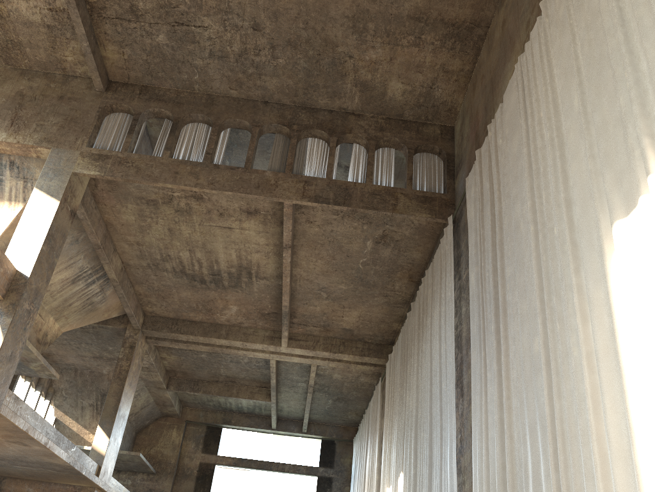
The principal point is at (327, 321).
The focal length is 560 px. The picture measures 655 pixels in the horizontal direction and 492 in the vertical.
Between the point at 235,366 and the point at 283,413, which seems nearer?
the point at 235,366

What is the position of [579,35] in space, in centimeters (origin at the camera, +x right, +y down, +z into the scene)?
(276, -313, 615)

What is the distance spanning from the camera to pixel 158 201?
13037mm

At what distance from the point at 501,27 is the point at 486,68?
0.81m

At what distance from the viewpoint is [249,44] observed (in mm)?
11696

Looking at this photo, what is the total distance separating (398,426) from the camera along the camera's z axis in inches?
571

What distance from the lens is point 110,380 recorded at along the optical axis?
21847 millimetres

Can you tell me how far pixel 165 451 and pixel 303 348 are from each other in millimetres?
10907

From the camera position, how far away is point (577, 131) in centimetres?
598

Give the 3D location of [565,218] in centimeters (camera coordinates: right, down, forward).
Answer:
(249, -108, 588)

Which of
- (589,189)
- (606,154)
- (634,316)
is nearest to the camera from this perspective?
(634,316)

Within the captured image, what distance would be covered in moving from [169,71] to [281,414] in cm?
1661

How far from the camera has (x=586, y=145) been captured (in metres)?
5.62

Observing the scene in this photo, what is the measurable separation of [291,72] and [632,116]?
8.83 m

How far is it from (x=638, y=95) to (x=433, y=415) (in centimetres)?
721

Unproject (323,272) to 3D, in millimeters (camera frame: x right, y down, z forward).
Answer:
(-111, -1322, 15020)

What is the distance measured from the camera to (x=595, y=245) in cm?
528

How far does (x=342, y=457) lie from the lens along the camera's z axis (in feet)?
85.9

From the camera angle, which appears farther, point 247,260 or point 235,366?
point 235,366

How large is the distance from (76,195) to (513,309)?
30.6ft

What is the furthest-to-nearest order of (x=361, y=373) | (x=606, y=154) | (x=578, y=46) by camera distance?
(x=361, y=373), (x=578, y=46), (x=606, y=154)

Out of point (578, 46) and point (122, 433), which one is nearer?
point (578, 46)

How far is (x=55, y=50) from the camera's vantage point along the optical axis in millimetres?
12277
